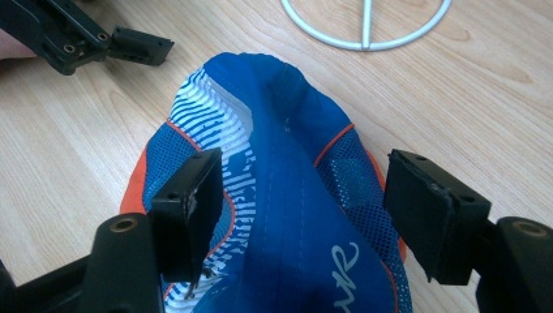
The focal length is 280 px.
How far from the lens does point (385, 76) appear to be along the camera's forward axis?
20.6 centimetres

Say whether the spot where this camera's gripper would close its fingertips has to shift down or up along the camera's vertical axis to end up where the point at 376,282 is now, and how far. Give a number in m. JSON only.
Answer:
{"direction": "down", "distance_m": 0.033}

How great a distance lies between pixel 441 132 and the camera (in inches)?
7.62

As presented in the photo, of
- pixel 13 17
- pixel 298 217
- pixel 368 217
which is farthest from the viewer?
pixel 13 17

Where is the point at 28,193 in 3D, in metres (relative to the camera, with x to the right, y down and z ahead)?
(-0.179, 0.027, 0.203)

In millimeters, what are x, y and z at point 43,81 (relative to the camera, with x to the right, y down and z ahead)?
(-186, -60, 225)

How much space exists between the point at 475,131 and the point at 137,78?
0.818 ft

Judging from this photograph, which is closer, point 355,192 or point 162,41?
point 355,192

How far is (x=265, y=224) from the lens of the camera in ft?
0.257

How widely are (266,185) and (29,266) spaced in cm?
20.7

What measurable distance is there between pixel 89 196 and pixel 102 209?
14 millimetres

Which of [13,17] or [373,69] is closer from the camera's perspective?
[13,17]

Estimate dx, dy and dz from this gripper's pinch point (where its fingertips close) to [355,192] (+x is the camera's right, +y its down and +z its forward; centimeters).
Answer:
(3.1, 1.2, 2.9)

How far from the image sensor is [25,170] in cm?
20.7

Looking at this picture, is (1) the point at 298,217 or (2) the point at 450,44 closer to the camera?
(1) the point at 298,217

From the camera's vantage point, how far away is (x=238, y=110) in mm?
141

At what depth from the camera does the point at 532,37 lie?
0.676ft

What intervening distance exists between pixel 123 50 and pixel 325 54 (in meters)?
0.142

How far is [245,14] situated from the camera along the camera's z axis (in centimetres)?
22.8

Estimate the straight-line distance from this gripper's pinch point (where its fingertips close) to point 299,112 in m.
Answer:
0.045

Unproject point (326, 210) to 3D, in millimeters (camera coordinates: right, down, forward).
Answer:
(15, 16, 85)

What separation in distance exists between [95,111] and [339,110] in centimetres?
18.3

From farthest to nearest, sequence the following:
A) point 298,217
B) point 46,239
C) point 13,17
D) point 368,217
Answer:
point 46,239 > point 13,17 > point 368,217 > point 298,217

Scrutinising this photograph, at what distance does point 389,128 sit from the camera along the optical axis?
196 mm

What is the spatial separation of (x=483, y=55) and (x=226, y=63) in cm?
19.2

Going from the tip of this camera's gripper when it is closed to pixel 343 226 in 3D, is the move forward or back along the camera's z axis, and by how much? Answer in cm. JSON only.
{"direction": "back", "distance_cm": 2.6}

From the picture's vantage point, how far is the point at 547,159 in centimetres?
18.4
